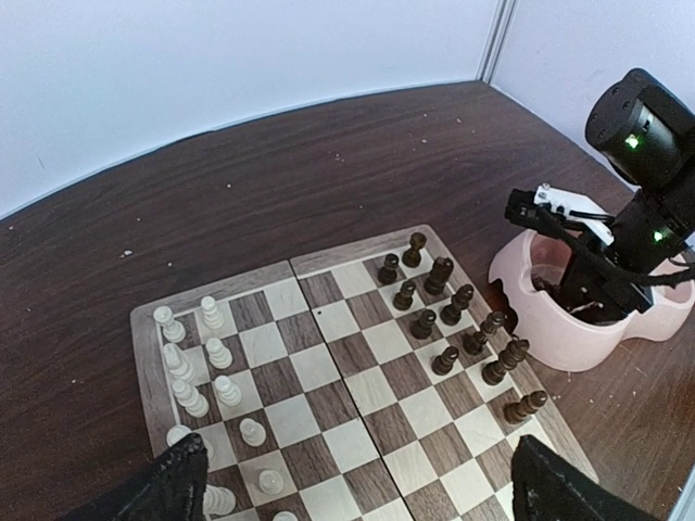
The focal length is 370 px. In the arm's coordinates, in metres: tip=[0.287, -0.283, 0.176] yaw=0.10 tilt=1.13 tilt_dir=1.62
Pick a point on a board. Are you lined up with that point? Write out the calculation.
Board: pixel (377, 439)
Spot straight below the gripper: (336, 496)
Offset right in the picture: about 0.026 m
Offset up in the picture: about 0.040 m
Picture right, in the arm's axes = (cos(yaw), sin(yaw)) = (cos(0.10), sin(0.10)) = (0.995, 0.100)
Picture up, in the arm's axes = (-sin(yaw), cos(yaw)) = (-0.100, 0.995)
Move = offset right * picture right + offset up * picture up = 0.026 * (0.995, 0.100) + 0.040 * (-0.100, 0.995) = (0.022, 0.042) m
Target = tip + move = (0.287, -0.283) + (0.022, 0.042) = (0.309, -0.241) m
Length of the move = sqrt(0.022^2 + 0.042^2) = 0.047 m
Lined up (within 0.02 m)? 0.047 >= 0.02, so no
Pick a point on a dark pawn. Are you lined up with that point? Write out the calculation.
Dark pawn: pixel (404, 297)
Spot straight below the gripper: (336, 496)
Offset right in the picture: about 0.047 m
Offset up in the picture: about 0.147 m
Picture right, in the arm's axes = (cos(yaw), sin(yaw)) = (cos(0.10), sin(0.10)) = (0.995, 0.100)
Picture up, in the arm's axes = (-sin(yaw), cos(yaw)) = (-0.100, 0.995)
Move = offset right * picture right + offset up * picture up = 0.047 * (0.995, 0.100) + 0.147 * (-0.100, 0.995) = (0.032, 0.151) m
Target = tip + move = (0.287, -0.283) + (0.032, 0.151) = (0.319, -0.132) m
Length of the move = sqrt(0.032^2 + 0.151^2) = 0.154 m
Lined up (within 0.02 m)? 0.154 >= 0.02, so no
